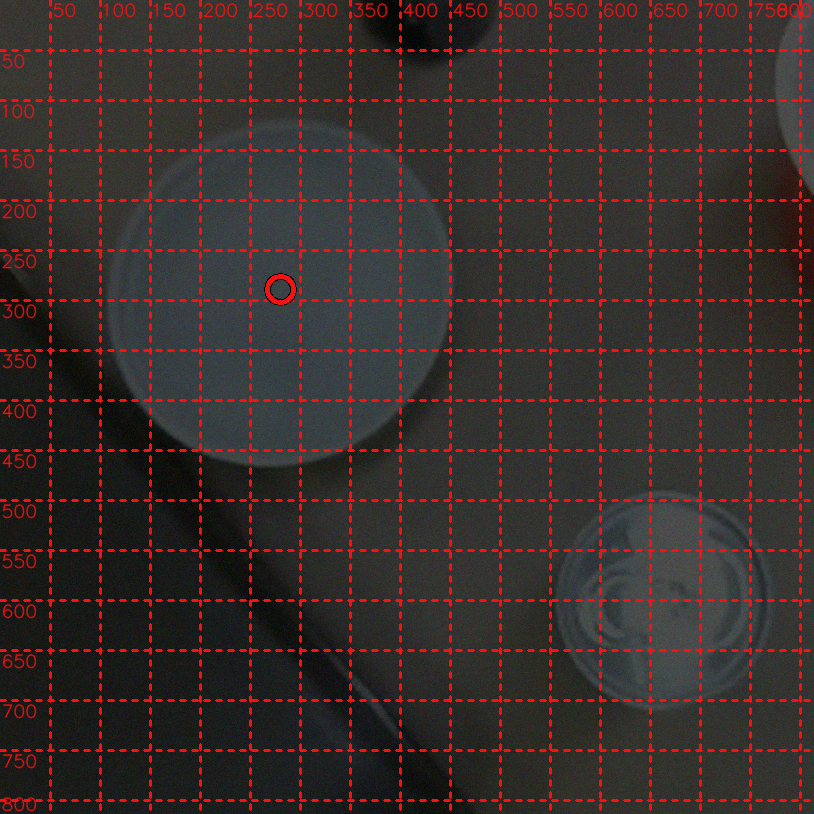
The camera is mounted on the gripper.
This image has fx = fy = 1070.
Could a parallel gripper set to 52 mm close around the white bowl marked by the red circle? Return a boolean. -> false
